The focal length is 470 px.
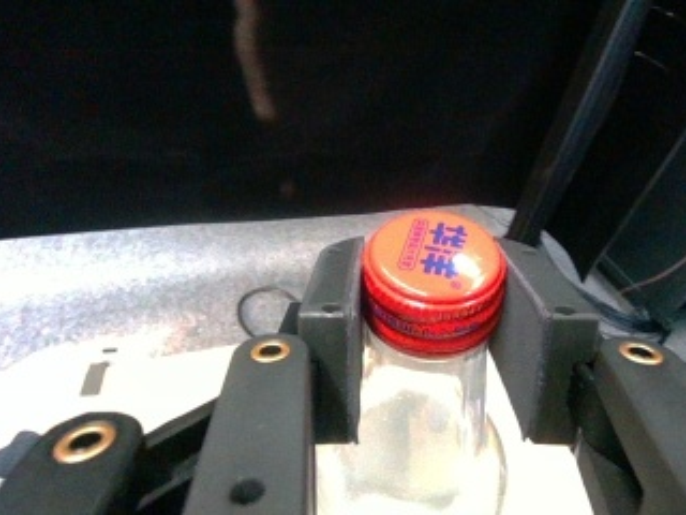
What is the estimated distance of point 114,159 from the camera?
121.0cm

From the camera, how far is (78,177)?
1219 mm

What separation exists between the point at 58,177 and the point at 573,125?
1.371m

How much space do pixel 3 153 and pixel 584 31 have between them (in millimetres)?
1500

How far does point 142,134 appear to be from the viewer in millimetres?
1177

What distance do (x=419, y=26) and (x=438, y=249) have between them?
1.199 m

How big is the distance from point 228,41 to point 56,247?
0.908 metres

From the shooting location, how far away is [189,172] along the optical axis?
128.6cm

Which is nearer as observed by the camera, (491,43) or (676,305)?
(491,43)

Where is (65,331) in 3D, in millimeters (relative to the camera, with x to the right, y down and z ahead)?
(-743, 199, 1307)

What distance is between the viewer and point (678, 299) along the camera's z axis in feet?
4.520

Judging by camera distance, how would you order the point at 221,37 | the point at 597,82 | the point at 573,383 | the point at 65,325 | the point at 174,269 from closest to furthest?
the point at 573,383, the point at 221,37, the point at 597,82, the point at 65,325, the point at 174,269

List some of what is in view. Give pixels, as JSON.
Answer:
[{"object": "clear bottle", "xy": [421, 419]}]

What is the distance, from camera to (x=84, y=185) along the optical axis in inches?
48.80

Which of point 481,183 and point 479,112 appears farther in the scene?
point 481,183

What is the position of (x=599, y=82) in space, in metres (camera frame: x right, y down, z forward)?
(0.687, -0.469, 1.190)

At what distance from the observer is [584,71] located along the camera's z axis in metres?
1.205

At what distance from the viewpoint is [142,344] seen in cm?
130.1
